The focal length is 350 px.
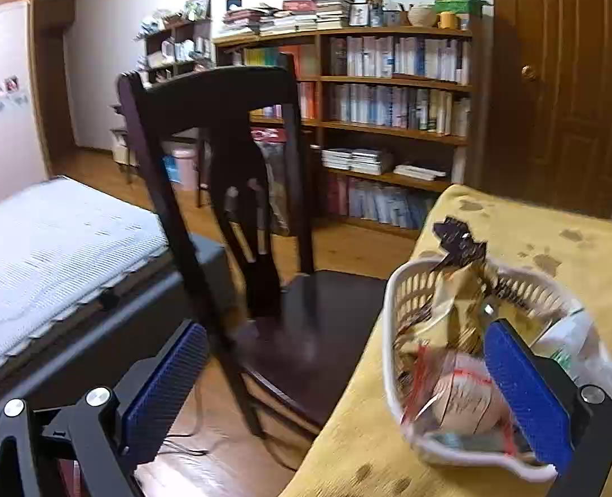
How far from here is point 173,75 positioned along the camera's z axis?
7.811ft

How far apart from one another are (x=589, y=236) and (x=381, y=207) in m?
1.499

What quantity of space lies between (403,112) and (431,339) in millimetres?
1612

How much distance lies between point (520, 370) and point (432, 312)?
0.144 metres

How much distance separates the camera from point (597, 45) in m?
0.968

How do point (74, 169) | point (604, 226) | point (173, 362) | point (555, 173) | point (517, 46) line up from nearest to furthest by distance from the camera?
1. point (173, 362)
2. point (604, 226)
3. point (517, 46)
4. point (555, 173)
5. point (74, 169)

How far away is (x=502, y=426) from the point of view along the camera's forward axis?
13.6 centimetres

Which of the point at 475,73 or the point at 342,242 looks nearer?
the point at 475,73

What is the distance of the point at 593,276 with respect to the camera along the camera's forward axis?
320 mm

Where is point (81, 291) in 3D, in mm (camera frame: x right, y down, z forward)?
(-712, 144, 924)

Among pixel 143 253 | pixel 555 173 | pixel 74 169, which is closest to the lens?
pixel 143 253

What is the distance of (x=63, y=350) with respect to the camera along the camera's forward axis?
2.665 ft

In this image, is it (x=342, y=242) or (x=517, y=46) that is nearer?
(x=517, y=46)

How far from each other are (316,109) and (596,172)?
155.7 cm

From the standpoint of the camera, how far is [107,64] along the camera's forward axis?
3.193m

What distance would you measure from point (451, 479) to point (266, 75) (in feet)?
2.316

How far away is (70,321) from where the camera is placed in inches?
33.59

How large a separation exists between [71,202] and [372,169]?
1.629 m

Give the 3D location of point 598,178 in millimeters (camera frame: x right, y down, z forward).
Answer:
(1459, -334, 1257)

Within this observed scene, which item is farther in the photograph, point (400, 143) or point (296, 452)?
point (400, 143)

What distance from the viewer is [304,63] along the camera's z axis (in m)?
1.741

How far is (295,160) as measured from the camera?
77.2 centimetres

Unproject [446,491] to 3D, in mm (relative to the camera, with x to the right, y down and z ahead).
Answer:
(83, 158, 167)
